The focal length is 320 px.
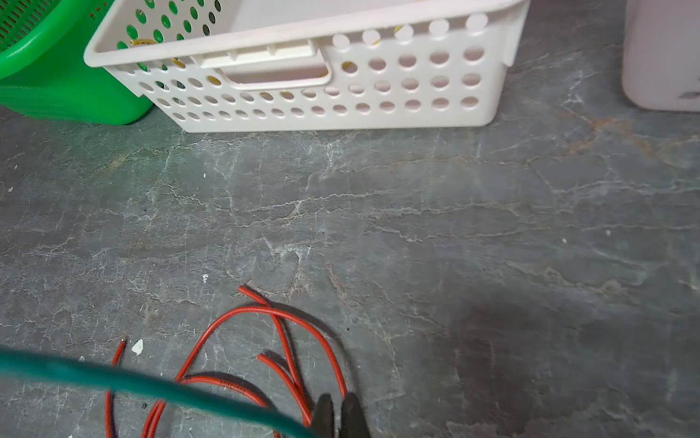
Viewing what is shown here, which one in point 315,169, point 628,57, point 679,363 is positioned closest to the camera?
point 679,363

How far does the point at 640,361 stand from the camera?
0.434 ft

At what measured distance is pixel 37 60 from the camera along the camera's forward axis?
204 mm

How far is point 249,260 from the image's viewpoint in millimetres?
200

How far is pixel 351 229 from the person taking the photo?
191 mm

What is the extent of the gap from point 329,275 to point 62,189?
0.943 ft

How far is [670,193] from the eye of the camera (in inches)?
6.11

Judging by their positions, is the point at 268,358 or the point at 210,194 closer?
the point at 268,358

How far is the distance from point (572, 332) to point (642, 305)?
0.098 feet

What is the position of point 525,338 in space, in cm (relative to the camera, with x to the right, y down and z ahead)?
(7.9, 5.1, 14.5)

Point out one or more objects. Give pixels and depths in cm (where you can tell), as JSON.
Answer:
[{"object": "green basket", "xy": [49, 86], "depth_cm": 23.0}, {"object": "teal cable", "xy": [83, 375]}, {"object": "cream basket", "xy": [327, 21], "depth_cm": 14.1}, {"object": "red cables", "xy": [273, 312]}, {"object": "tabletop", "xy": [522, 252], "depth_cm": 16.1}]

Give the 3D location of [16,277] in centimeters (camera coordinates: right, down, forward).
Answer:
(-28.8, 4.7, 25.4)

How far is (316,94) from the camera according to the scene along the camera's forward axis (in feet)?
0.62

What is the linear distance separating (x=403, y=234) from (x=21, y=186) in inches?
15.36

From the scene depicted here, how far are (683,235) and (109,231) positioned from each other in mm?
356

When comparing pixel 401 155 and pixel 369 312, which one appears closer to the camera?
pixel 369 312

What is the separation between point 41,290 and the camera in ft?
0.79

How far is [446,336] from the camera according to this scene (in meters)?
0.15
